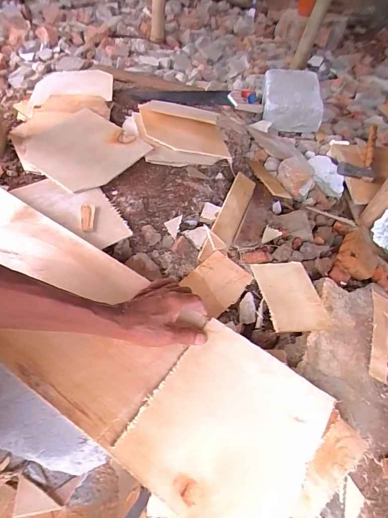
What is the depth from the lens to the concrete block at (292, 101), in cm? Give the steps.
Opposite edges: (293, 70), (293, 133)
Physical size across the line of sight ≈ 23.6 cm
Apparent size = 133 - 70 = 63 px
Focal length ≈ 320 px
Distance from the camera = focal length * physical size / apparent size = 320 * 23.6 / 63 = 119.9 cm
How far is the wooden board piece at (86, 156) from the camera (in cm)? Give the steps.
Opposite edges: (21, 154), (151, 147)
Physical size across the line of sight ≈ 29.9 cm
Apparent size = sqrt((151 - 21)^2 + (154 - 147)^2) = 130 px
Distance from the camera = focal length * physical size / apparent size = 320 * 29.9 / 130 = 73.6 cm
